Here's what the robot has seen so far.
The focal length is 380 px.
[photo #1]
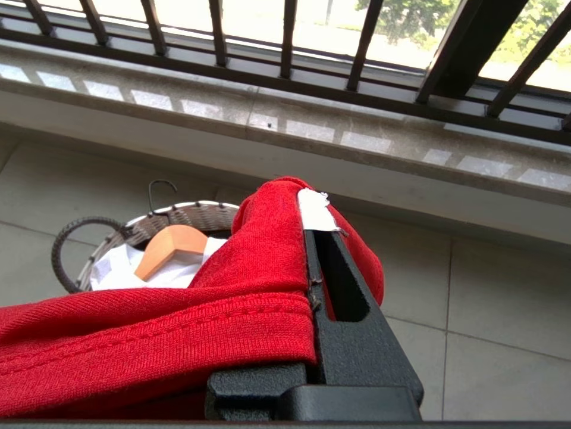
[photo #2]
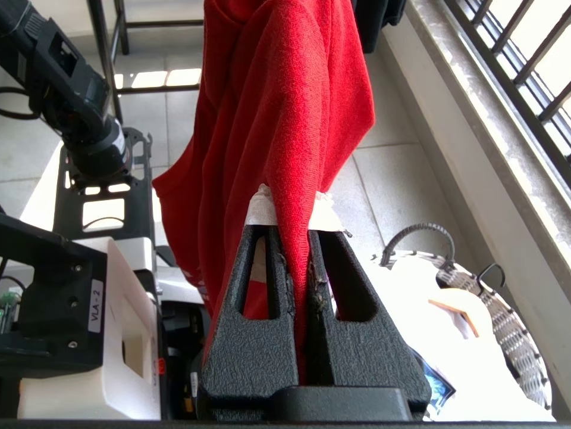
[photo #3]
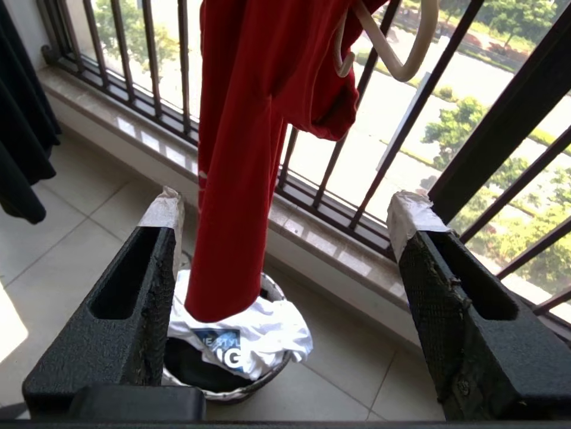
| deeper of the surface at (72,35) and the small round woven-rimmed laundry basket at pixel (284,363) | the surface at (72,35) |
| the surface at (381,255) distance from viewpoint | 118.4 cm |
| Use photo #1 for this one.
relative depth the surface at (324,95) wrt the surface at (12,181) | -26.0 cm |
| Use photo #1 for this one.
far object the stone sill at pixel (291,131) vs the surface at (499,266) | the surface at (499,266) |
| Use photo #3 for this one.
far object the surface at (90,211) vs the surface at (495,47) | the surface at (90,211) |
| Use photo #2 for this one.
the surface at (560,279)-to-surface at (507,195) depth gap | 12.9 cm |
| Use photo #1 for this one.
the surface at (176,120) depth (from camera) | 78.3 cm |
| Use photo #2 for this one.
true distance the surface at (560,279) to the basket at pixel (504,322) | 25.0 cm |
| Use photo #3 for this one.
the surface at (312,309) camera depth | 134.5 cm |
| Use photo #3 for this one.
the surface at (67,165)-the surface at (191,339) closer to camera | the surface at (191,339) |
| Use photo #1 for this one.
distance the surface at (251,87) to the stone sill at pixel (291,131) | 13.3 cm |
